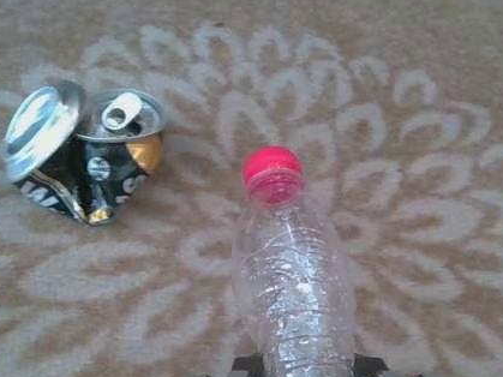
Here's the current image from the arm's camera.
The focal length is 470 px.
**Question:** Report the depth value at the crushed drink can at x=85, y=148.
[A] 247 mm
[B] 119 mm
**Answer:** [A] 247 mm

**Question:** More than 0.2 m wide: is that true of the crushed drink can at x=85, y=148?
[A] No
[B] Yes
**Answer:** [A] No

